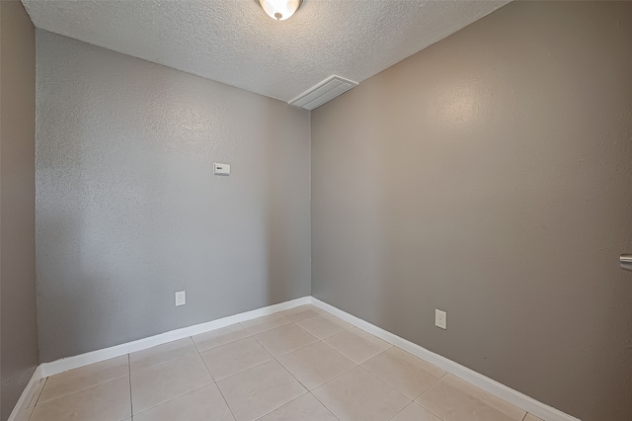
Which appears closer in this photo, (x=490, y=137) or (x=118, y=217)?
(x=490, y=137)

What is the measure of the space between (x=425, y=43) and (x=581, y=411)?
88.9 inches

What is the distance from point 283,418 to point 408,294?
1151 millimetres

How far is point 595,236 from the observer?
3.66 feet

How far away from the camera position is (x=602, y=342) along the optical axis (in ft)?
3.60

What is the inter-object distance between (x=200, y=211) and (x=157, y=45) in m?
1.26

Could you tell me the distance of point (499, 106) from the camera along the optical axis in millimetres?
1403

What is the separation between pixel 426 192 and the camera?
175cm

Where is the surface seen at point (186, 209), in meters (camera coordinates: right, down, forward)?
(-1.11, -0.01, 2.07)

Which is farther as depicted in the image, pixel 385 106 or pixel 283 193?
pixel 283 193

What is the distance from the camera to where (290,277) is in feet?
8.83

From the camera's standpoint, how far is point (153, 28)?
156 cm

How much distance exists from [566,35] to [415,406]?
6.74 ft

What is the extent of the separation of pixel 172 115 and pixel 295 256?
1.78 m

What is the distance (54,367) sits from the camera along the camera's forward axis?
158 centimetres

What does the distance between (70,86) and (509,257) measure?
9.75ft

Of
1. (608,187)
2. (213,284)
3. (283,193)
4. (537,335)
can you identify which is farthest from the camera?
(283,193)

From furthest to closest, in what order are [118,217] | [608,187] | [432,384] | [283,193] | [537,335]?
[283,193] → [118,217] → [432,384] → [537,335] → [608,187]

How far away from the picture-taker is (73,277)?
165 cm

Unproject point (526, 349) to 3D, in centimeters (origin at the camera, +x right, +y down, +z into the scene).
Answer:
(114, 75, 131)

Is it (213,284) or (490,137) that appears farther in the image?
(213,284)

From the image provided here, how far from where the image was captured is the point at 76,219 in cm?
165

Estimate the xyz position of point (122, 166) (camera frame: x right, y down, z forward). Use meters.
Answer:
(-1.44, -0.33, 1.81)
